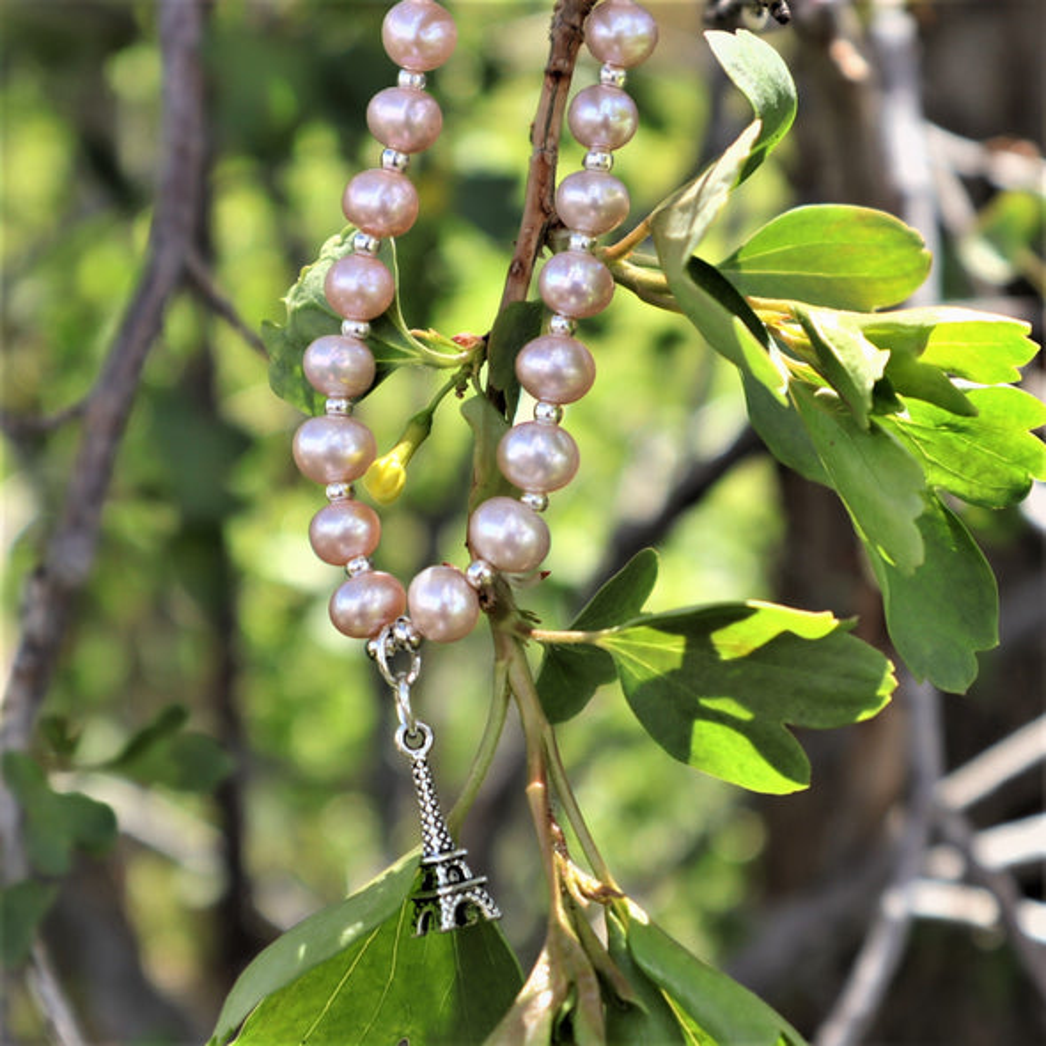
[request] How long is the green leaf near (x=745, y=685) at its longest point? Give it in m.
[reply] I'd put the green leaf near (x=745, y=685) at 0.026m.
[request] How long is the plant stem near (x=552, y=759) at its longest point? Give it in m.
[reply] I'd put the plant stem near (x=552, y=759) at 0.027m.
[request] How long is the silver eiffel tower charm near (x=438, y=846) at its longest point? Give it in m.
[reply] I'd put the silver eiffel tower charm near (x=438, y=846) at 0.031m.
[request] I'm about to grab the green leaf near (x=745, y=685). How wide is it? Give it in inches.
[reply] Maybe 0.7in.
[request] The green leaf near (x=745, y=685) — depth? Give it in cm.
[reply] It's 19.0cm away.
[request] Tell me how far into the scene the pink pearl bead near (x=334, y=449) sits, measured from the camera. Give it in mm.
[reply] 216mm.
